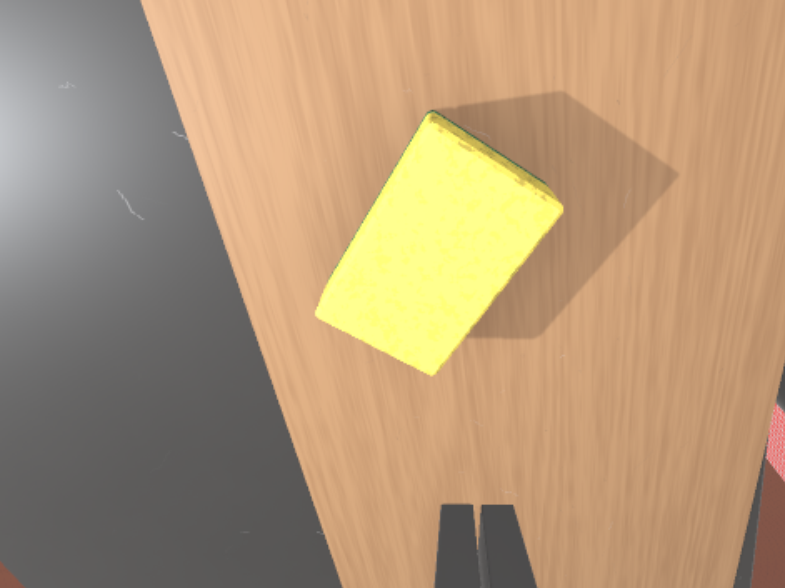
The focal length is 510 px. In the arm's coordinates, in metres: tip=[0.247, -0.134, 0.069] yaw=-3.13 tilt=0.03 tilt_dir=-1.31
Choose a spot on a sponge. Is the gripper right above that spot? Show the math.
Sponge: pixel (437, 245)
Going straight down, the gripper lands at: (451, 278)
Gap right in the picture: about -0.006 m
Gap up in the picture: about 0.015 m
Picture right, in the arm's axes = (cos(yaw), sin(yaw)) = (cos(-3.13), sin(-3.13)) = (-1.000, -0.012)
Picture up, in the arm's axes = (-sin(yaw), cos(yaw)) = (0.012, -1.000)
Move = gap right * picture right + gap up * picture up = -0.006 * (-1.000, -0.012) + 0.015 * (0.012, -1.000) = (0.006, -0.015) m
New position = tip + move = (0.247, -0.134) + (0.006, -0.015) = (0.253, -0.149) m
Distance to move = sqrt(0.006^2 + (-0.015)^2) = 0.016 m
Lined up (within 0.02 m)? 0.016 < 0.02, so yes
